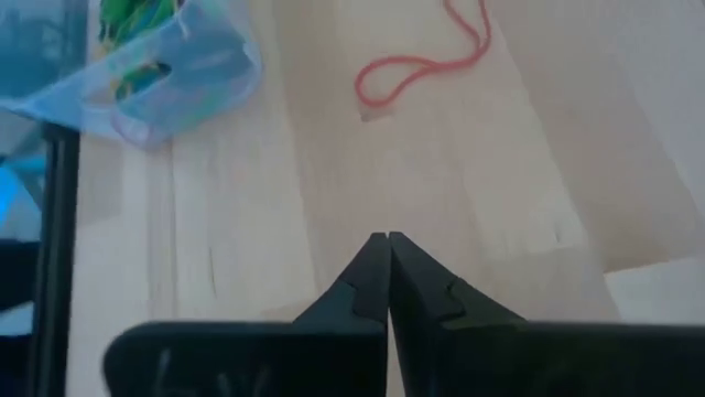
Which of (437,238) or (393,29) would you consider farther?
(393,29)

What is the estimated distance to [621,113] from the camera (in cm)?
18.1

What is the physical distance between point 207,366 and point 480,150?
0.188 metres

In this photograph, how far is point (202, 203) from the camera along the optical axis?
0.786 feet

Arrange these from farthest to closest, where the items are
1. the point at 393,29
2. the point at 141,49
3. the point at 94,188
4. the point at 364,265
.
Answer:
the point at 94,188 → the point at 393,29 → the point at 141,49 → the point at 364,265

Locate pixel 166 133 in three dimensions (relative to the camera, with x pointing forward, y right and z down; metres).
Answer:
(0.260, -0.134, -0.047)

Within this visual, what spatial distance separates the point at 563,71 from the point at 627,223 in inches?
3.44

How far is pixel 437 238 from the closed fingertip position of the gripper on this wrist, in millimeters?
88

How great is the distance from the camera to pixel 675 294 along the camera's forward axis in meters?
0.155

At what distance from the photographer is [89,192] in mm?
273

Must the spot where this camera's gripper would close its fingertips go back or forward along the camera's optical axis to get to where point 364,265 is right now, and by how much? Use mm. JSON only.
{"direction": "back", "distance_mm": 26}

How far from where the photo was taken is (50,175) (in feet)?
0.936

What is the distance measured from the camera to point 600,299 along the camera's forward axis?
16.2 centimetres

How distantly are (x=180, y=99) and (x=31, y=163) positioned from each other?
16.4 cm

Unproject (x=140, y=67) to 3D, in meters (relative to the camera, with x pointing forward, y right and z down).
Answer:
(0.208, -0.123, -0.076)

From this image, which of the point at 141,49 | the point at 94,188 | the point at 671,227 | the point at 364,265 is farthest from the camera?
the point at 94,188

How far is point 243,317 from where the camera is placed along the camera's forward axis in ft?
0.686

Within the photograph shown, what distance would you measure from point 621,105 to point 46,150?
406 mm

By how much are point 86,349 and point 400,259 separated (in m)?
0.253

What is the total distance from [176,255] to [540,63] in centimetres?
25.1

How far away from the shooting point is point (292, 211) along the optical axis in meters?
0.219

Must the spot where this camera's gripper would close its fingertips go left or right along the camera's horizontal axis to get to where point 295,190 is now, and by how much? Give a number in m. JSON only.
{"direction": "left", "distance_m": 0.044}

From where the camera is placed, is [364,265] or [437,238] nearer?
[364,265]

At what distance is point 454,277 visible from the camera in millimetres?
78

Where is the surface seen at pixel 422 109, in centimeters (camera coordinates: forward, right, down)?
(21.3, 4.3, -5.2)

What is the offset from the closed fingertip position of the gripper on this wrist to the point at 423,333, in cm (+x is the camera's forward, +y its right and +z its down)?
(-3.9, 0.4, 0.8)
